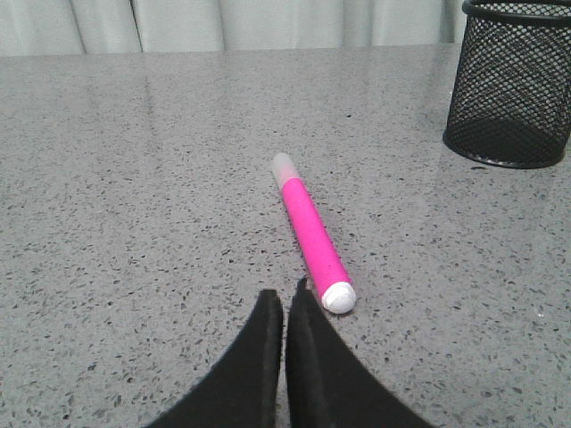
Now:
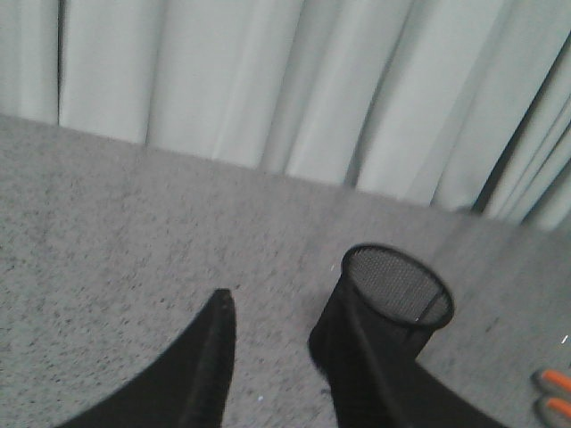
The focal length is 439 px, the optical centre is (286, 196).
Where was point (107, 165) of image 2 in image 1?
[194, 66]
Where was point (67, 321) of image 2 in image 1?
[188, 152]
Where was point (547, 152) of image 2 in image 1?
out of view
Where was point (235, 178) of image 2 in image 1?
[321, 56]
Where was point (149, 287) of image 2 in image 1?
[259, 126]
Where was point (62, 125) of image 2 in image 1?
[146, 51]
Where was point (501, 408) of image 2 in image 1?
out of view
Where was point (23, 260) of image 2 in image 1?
[137, 124]
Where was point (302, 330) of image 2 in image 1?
[432, 133]
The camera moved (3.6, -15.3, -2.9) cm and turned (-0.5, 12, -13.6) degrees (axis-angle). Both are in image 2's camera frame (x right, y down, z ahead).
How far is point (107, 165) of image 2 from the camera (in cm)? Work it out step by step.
Match in image 1: (194, 66)
Lens distortion: small
Corrected for the turn = (194, 66) rotated by (0.5, -12, 13.6) degrees = (130, 23)
Disparity in y = 23 − 165 = -142 px
Pixels from centre = 23 − 196 = -173 px
Depth = (focal length × move down − pixels from centre × move ahead) ÷ disparity = (439 × (-15.3) − (-173) × (-2.9)) ÷ (-142) = (-6716.7 − 501.7) ÷ (-142) = -7218.4 ÷ (-142) = 50.8 cm
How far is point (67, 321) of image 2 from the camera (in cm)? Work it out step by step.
Match in image 1: (188, 152)
Lens distortion: small
Corrected for the turn = (188, 152) rotated by (0.5, -12, 13.6) degrees = (101, 110)
Disparity in y = 110 − 321 = -211 px
Pixels from centre = 110 − 196 = -86 px
Depth = (focal length × move down − pixels from centre × move ahead) ÷ disparity = (439 × (-15.3) − (-86) × (-2.9)) ÷ (-211) = (-6716.7 − 249.4) ÷ (-211) = -6966.1 ÷ (-211) = 33.0 cm
